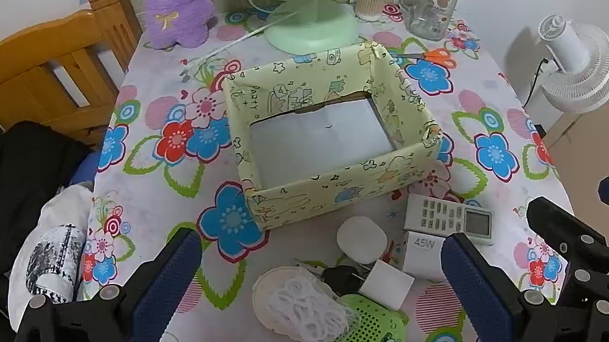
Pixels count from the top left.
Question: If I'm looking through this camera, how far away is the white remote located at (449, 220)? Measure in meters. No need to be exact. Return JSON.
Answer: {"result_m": 0.31}

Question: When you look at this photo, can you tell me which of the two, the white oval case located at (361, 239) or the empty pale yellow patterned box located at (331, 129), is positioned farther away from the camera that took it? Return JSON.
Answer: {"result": "empty pale yellow patterned box"}

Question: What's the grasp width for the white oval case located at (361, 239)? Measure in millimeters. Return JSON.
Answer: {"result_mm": 56}

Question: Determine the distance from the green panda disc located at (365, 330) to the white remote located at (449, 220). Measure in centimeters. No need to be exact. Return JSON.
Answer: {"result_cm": 16}

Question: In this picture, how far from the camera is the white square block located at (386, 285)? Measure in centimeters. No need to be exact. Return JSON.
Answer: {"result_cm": 27}

